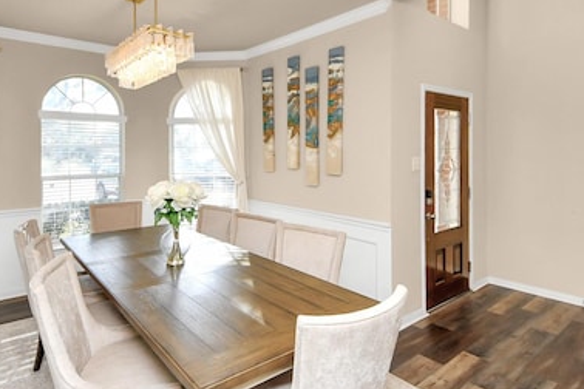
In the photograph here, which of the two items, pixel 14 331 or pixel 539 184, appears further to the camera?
pixel 539 184

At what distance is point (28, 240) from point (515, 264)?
446cm

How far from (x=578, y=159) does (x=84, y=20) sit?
482 cm

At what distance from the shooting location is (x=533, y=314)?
148 inches

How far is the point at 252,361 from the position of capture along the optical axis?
4.62 feet

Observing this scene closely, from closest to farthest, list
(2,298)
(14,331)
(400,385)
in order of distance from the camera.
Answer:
(400,385), (14,331), (2,298)

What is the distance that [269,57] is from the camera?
4241mm

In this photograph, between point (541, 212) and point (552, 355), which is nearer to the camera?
point (552, 355)

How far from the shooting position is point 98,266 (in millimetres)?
2359

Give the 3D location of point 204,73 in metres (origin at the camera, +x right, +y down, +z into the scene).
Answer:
(-1.08, -1.50, 4.44)

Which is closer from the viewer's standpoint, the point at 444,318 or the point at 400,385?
the point at 400,385

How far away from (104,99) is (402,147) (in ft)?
10.9

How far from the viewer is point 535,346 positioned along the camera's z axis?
3.18 meters

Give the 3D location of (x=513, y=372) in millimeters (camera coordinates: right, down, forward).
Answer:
(1430, 1130, 2826)

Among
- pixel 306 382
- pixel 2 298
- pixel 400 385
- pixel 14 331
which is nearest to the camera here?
pixel 306 382

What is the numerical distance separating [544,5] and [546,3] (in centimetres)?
2

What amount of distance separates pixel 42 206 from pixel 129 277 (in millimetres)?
2437

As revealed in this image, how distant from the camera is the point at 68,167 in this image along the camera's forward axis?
4.03 meters

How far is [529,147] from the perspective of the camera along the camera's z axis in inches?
161

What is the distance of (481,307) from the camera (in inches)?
152

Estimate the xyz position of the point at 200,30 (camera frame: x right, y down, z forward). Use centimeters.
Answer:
(-95, -170, 367)

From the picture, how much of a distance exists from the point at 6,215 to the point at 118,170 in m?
1.17

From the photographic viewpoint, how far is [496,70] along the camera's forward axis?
13.7 ft
